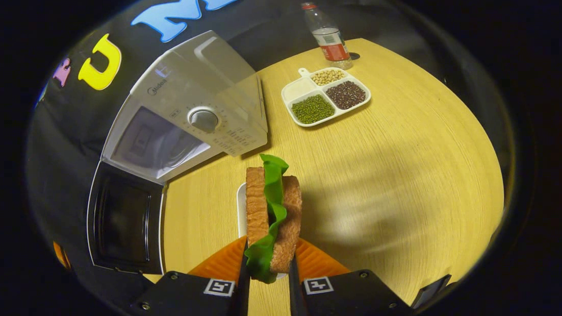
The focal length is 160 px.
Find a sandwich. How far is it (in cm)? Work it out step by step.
Pixel: (273, 192)
Edges: (247, 218), (301, 219)
Size in pixels = √((301 - 247)² + (219 - 218)²) = 54 px
Physical size ≈ 3.9 cm
Depth = focal length × physical size / size in pixels = 160 × 3.9 / 54 = 11.6 cm
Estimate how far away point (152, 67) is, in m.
0.11
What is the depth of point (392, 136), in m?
0.18
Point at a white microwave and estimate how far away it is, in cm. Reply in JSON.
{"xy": [191, 114], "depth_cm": 19.0}
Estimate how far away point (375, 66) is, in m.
0.22
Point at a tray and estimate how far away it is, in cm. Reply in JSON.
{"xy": [302, 89], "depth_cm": 29.0}
